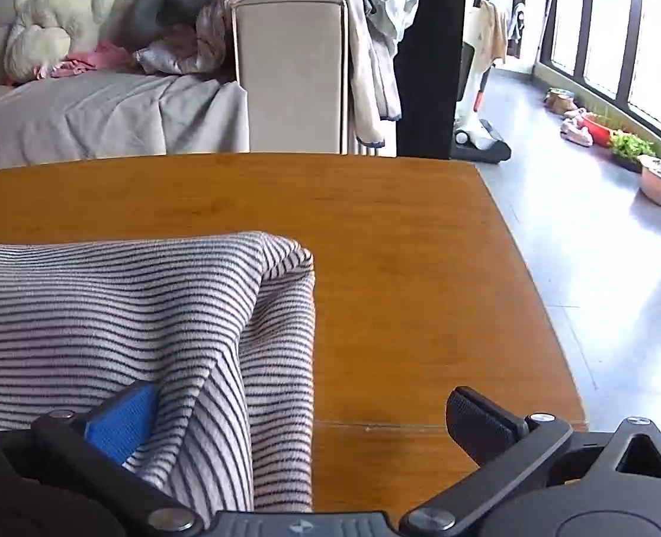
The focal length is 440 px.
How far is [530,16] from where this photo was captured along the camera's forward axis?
124.33 inches

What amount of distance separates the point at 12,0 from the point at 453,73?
195.3 cm

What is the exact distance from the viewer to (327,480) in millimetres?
138

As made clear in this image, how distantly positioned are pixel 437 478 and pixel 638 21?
3.034 metres

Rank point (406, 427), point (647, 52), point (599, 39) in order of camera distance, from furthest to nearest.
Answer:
point (599, 39) → point (647, 52) → point (406, 427)

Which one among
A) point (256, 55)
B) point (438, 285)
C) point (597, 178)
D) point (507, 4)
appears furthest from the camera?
point (507, 4)

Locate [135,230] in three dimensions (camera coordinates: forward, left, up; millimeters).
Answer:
(269, 127, 26)

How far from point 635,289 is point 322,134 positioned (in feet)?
3.168

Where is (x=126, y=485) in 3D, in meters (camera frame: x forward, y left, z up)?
(0.060, 0.033, -0.035)

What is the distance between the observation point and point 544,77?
3220 mm

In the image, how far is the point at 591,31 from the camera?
8.269ft

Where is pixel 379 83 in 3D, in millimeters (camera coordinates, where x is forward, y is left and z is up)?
(1118, -138, 499)

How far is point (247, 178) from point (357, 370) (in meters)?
0.199

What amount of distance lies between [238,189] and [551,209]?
4.551 feet

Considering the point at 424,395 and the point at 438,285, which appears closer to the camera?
the point at 424,395

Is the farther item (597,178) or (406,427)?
(597,178)

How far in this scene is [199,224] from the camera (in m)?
0.273

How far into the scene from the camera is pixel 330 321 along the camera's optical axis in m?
0.202

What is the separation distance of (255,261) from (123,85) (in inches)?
41.88

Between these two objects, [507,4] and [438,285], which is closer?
[438,285]

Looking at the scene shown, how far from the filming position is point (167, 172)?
13.48 inches

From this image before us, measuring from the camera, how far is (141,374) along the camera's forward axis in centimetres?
13.5

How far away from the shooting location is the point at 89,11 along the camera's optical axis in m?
1.189
